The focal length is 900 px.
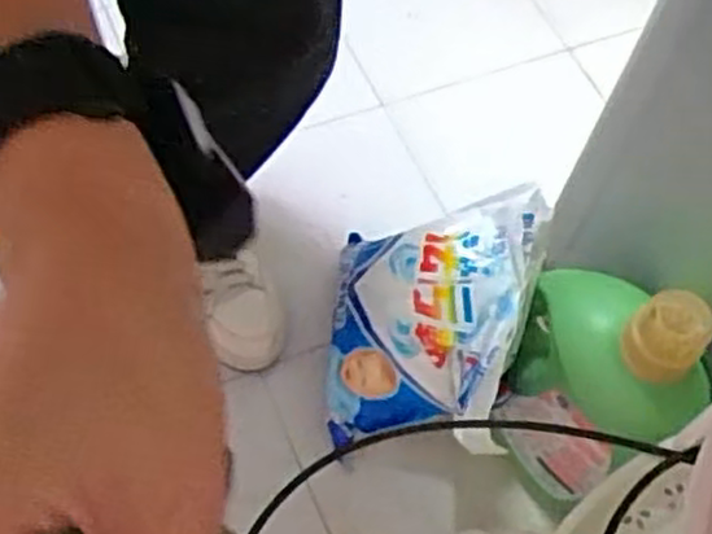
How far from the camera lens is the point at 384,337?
35.84 inches

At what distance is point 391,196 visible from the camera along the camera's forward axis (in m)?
1.217

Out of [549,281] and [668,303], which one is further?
[549,281]

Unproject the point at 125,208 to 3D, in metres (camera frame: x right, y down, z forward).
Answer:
(-0.060, -0.015, 0.231)

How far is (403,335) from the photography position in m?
0.896

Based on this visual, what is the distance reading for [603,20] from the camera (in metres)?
1.430

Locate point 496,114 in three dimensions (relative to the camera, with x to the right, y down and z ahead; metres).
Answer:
(0.203, -0.221, 1.317)

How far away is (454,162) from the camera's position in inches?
49.95

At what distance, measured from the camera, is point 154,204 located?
9.31 inches

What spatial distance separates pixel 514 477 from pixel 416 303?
0.249 meters

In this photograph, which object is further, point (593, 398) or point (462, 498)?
point (462, 498)

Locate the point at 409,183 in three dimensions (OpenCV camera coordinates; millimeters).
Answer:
(72, -113, 1224)

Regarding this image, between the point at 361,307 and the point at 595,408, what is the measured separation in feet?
0.899

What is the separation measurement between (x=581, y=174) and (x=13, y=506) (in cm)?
77.8

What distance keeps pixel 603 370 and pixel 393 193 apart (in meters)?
0.502

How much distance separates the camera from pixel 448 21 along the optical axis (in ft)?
4.554

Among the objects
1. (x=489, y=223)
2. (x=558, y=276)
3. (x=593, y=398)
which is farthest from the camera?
(x=489, y=223)

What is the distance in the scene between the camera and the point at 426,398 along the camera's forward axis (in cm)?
90.8

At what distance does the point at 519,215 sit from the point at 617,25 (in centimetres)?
65.2

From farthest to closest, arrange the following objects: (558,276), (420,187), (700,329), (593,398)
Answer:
(420,187) > (558,276) > (593,398) > (700,329)

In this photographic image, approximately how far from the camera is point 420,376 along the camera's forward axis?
908mm

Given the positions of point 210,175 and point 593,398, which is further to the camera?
point 593,398

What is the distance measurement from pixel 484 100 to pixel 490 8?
18.4cm
